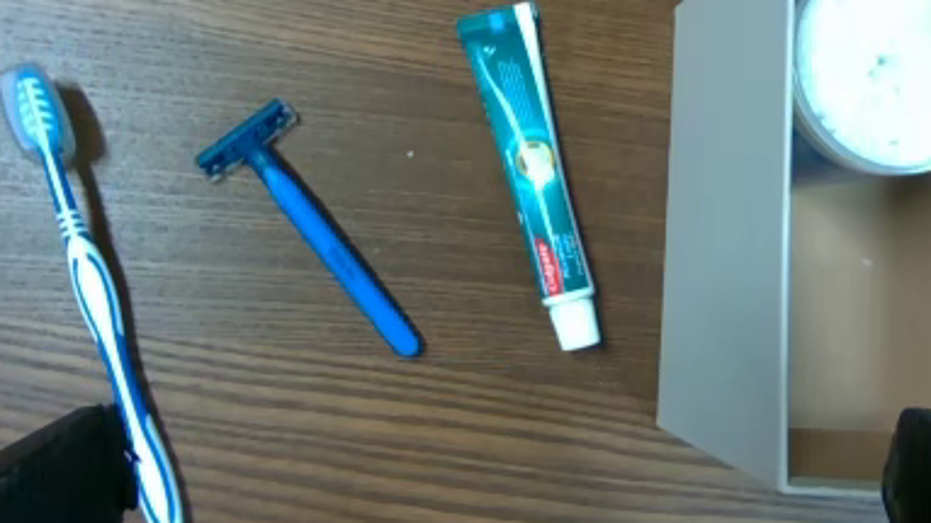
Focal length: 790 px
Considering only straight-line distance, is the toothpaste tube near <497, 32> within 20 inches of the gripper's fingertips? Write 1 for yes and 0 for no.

1

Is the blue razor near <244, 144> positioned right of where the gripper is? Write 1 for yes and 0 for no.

0

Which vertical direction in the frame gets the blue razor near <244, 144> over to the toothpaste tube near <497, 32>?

up

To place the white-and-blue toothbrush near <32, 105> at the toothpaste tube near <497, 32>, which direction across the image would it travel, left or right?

right

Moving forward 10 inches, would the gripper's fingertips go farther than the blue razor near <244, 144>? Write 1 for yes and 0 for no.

1

